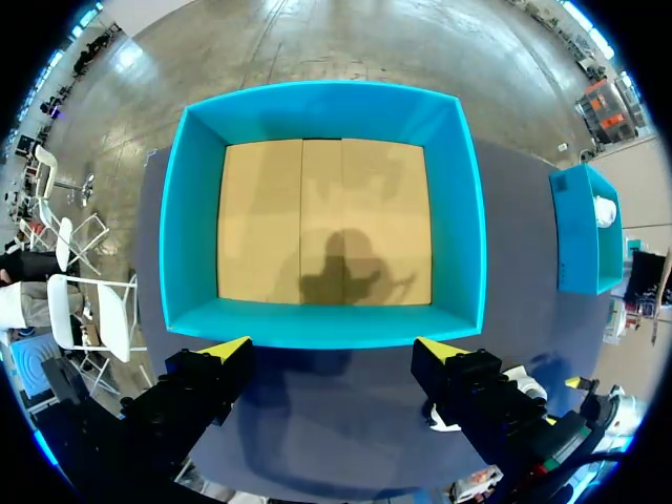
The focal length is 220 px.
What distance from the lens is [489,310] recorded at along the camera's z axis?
34.6cm

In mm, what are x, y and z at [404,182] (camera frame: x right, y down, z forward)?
(116, -124, 338)

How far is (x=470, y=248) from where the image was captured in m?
0.225

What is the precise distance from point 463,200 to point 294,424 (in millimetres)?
480

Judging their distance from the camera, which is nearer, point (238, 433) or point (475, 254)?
point (475, 254)

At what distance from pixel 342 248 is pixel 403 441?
441mm

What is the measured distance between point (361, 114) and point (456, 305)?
0.292m

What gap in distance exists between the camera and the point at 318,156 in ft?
1.105

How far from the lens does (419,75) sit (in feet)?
3.563

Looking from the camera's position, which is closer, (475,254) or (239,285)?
(475,254)

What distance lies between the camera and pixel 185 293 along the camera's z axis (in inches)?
9.66

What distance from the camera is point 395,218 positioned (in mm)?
339

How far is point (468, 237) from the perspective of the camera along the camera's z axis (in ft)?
0.751

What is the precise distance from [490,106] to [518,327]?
530mm

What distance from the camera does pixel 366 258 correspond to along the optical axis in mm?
338

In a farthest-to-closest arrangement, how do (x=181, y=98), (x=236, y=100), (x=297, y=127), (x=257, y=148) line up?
(x=181, y=98) → (x=257, y=148) → (x=297, y=127) → (x=236, y=100)

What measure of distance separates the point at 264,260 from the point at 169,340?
283mm

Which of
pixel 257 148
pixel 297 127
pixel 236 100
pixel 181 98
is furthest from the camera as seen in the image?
pixel 181 98

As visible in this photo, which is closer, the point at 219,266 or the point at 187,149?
the point at 187,149

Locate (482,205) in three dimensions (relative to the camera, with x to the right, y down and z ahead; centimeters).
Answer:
(16.7, -5.9, 20.5)

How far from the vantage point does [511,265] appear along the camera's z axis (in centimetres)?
34.6

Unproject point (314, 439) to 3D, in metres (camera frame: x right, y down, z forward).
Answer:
(-0.041, 0.376, 0.344)

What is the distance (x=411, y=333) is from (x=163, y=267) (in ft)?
0.948
